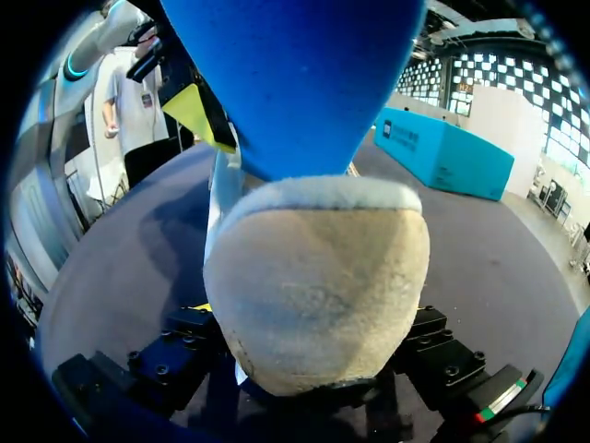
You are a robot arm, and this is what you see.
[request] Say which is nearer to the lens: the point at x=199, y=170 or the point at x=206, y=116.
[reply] the point at x=206, y=116
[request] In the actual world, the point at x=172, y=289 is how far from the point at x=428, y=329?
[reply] approx. 7.3 inches
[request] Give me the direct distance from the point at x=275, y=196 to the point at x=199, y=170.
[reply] approx. 15.6 inches
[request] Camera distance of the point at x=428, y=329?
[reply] approx. 2.5 inches
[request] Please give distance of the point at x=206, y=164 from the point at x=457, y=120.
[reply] approx. 284.7 inches
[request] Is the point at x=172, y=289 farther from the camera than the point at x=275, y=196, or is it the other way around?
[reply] the point at x=172, y=289
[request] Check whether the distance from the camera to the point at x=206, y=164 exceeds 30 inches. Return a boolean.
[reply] false
